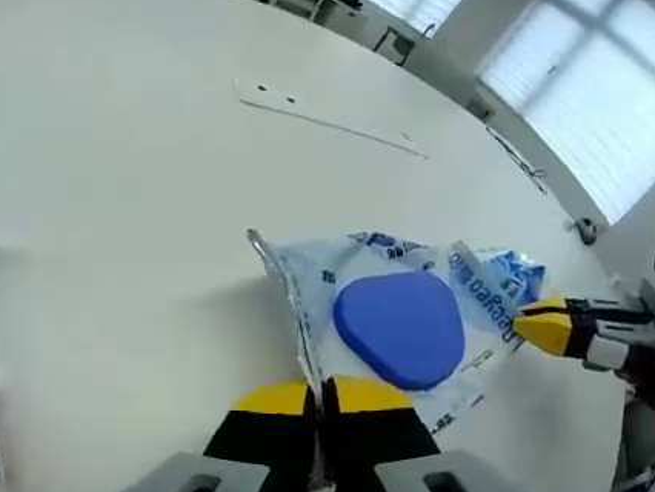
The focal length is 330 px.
How far does pixel (131, 457) lie from the point of view of this shot?
=> 0.079m
When you look at this picture and think about how far things are from the camera, which would you say is nearer, the round white table seen at (131, 131) or pixel (458, 308)?
=> the round white table seen at (131, 131)
Which of pixel (186, 154) and pixel (94, 300) is at the greater distance from the camera?
=> pixel (186, 154)
Measure how much further back pixel (380, 29) is relative to pixel (506, 106).
=> 0.550m
